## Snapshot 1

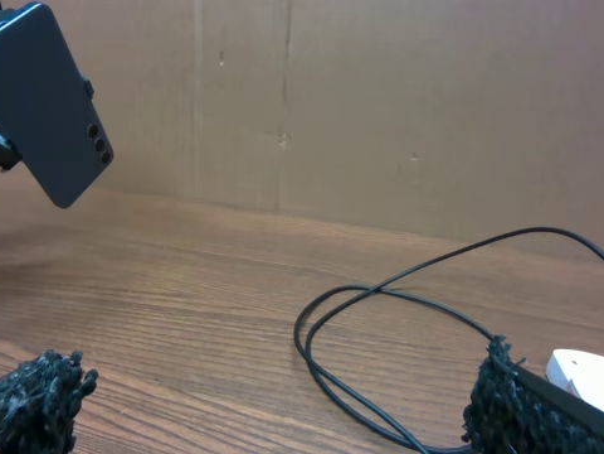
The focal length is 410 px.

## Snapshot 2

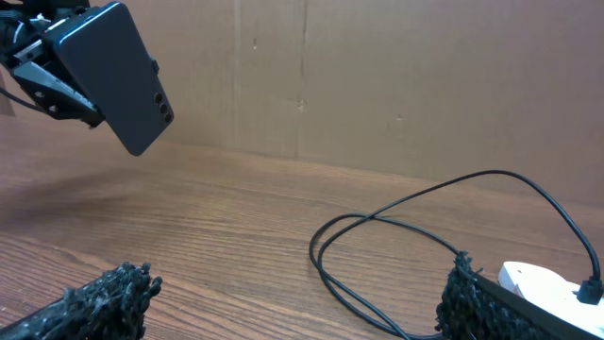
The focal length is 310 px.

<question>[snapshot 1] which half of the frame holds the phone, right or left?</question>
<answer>left</answer>
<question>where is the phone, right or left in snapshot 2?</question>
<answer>left</answer>
